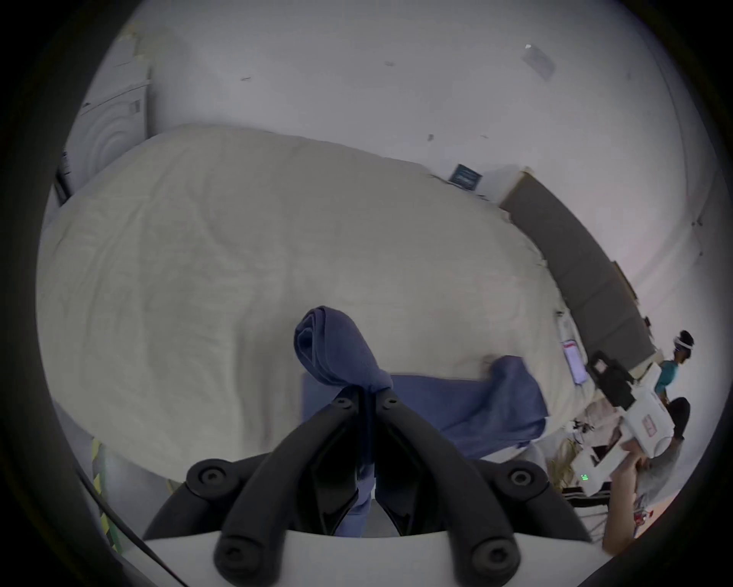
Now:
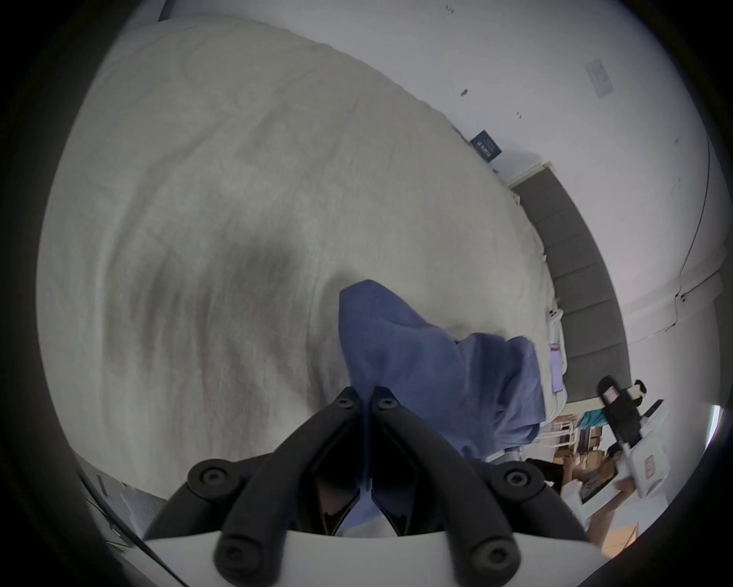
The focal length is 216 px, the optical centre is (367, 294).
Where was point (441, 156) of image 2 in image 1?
[418, 225]
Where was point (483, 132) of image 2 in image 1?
[459, 165]
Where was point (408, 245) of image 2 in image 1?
[396, 324]
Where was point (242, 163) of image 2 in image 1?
[288, 308]
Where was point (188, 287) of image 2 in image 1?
[285, 381]
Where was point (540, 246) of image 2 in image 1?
[537, 253]
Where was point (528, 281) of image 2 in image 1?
[524, 297]
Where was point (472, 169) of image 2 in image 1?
[451, 218]
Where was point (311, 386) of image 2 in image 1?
hidden
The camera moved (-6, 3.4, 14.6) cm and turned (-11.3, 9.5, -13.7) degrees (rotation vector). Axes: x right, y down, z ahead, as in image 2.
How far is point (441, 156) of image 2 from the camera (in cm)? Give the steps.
Match in image 1: (418, 225)
Lens distortion: too large to triangulate
Estimated depth ~ 39.8 cm
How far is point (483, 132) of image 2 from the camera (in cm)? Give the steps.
Match in image 1: (459, 165)
Lens distortion: too large to triangulate
Estimated depth ~ 80.0 cm
